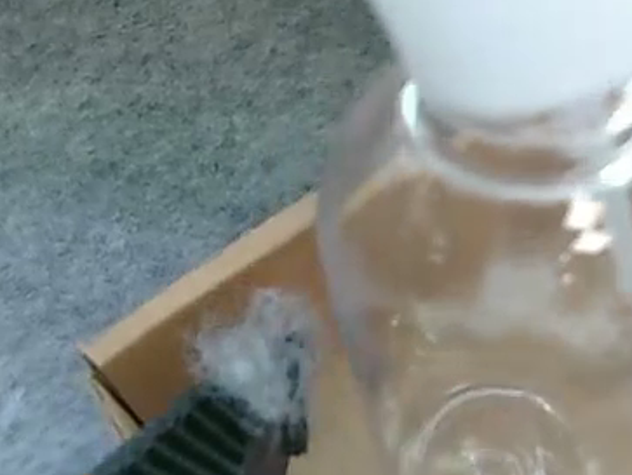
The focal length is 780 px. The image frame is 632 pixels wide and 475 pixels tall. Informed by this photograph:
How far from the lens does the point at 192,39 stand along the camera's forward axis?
24.1 centimetres

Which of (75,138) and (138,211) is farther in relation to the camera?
(75,138)

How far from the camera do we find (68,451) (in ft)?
0.537

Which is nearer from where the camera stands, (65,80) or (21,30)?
(65,80)

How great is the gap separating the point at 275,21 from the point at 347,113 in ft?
0.161

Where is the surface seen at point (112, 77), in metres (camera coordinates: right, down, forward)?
(-0.061, -0.048, 0.237)

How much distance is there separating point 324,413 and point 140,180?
87 mm

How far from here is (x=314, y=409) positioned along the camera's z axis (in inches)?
6.14

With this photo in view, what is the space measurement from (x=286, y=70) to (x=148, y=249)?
0.068m

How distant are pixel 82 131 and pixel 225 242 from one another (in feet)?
0.211

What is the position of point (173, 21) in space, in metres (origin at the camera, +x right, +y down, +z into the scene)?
(-0.045, -0.068, 0.248)

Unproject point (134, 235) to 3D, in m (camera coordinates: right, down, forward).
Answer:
(-0.045, 0.000, 0.196)

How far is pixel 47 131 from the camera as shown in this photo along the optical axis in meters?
0.227

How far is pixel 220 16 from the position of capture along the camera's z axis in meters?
0.246

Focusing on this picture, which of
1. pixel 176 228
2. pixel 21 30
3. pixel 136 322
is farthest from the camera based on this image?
pixel 21 30

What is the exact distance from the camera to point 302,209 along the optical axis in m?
0.137

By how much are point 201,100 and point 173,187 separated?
32 mm

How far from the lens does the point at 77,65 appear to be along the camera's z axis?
243mm

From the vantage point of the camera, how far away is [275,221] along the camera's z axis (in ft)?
0.446

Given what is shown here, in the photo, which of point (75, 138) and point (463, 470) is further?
point (75, 138)

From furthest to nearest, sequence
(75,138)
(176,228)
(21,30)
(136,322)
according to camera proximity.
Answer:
1. (21,30)
2. (75,138)
3. (176,228)
4. (136,322)

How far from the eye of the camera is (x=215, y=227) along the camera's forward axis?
19.3 centimetres

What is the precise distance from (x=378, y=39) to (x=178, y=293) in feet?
0.405
